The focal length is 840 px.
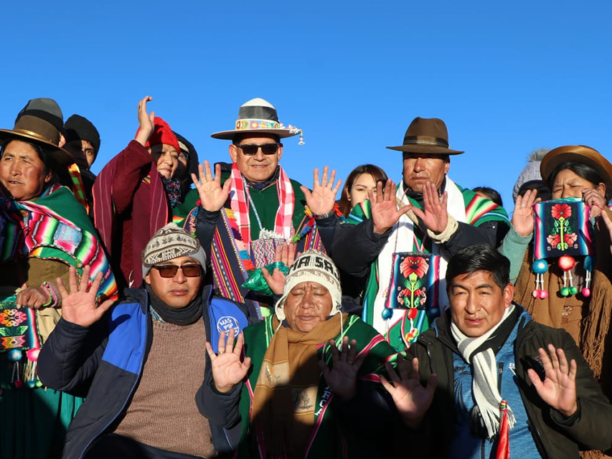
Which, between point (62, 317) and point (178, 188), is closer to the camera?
point (62, 317)

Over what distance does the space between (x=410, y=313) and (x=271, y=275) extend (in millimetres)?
967

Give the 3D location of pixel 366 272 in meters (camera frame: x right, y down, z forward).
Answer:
(0.41, 0.29, 5.66)

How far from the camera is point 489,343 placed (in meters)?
4.30

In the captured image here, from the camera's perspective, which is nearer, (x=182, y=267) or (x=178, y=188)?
(x=182, y=267)

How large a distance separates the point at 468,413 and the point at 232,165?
2.58m

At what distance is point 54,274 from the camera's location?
5.14m

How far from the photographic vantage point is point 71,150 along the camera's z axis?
6.73 metres

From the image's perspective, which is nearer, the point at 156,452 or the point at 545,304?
the point at 156,452

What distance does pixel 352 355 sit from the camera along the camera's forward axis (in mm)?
4391

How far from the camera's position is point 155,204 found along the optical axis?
5820 mm

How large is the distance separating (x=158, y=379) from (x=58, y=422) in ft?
3.48

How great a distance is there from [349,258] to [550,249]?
1.24 metres

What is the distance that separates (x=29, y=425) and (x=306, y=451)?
1853mm

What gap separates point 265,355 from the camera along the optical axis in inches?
182

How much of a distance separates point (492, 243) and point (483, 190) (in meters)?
3.19

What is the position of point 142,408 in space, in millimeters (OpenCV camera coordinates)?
(-892, 976, 4571)

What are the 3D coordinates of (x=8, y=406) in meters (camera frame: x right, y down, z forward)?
(-1.81, 1.08, 5.07)

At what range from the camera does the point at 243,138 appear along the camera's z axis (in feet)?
18.9

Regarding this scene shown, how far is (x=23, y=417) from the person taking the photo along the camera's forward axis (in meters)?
5.11

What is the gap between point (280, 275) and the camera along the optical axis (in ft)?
16.9
